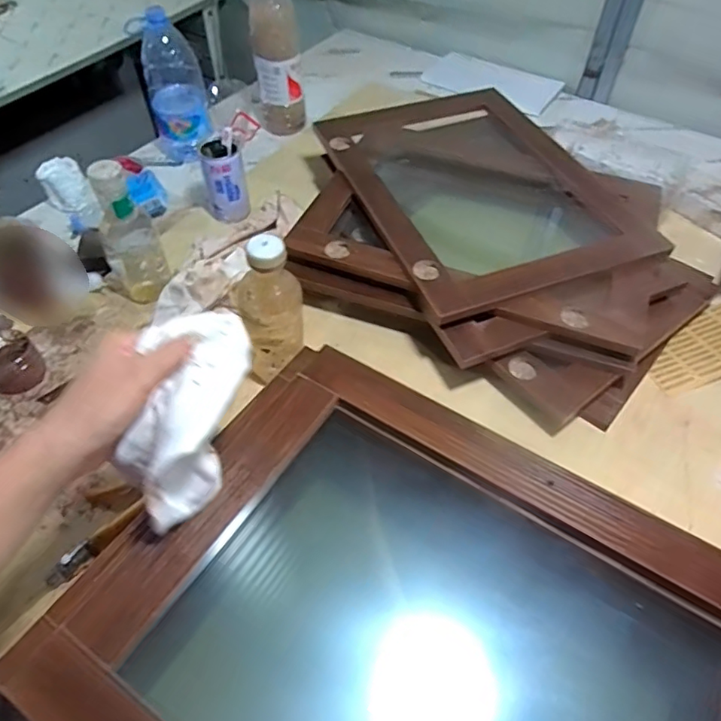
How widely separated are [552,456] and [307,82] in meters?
1.115

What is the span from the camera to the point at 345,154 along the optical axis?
865mm

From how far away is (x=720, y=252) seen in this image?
89.0 cm

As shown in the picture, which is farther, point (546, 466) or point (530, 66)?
point (530, 66)

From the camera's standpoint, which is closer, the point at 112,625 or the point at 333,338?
the point at 112,625

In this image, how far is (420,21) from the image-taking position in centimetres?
131.5

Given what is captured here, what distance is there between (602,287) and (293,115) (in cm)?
72.0

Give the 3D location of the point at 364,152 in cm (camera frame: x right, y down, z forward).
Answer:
(0.7, -33.6, 87.6)

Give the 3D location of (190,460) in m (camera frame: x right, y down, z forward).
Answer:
(-0.122, 0.072, 0.390)

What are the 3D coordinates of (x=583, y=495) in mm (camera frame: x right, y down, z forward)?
(177, 107, 430)

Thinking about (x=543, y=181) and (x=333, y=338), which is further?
(x=543, y=181)

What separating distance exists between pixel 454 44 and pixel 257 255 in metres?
1.066

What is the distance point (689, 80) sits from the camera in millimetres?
1115

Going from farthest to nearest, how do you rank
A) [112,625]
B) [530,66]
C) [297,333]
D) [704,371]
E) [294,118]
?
[530,66]
[294,118]
[704,371]
[297,333]
[112,625]

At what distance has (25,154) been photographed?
1642 millimetres

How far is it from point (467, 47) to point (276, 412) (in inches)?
47.24

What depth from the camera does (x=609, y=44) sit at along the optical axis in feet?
3.665

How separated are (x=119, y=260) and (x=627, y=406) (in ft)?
2.266

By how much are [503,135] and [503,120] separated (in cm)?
3.1

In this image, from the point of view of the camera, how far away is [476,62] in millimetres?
1292

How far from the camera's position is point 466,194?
2.900ft

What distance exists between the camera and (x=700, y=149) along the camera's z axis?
3.525 ft

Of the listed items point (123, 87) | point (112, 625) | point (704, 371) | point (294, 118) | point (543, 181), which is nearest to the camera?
point (112, 625)
